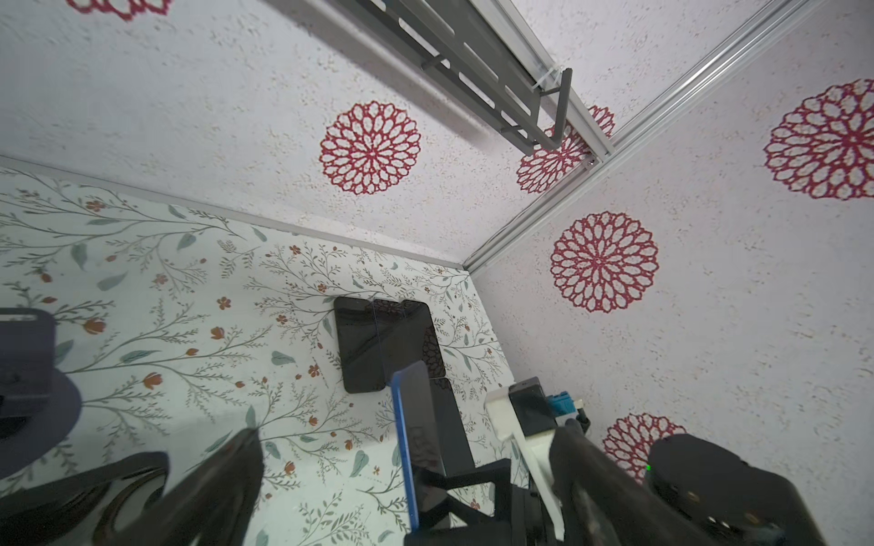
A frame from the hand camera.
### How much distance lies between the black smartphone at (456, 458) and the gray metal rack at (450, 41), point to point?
I get 523 mm.

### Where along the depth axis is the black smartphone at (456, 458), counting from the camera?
The black smartphone at (456, 458) sits about 481 mm away.

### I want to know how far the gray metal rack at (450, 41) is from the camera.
Roughly 302 mm.

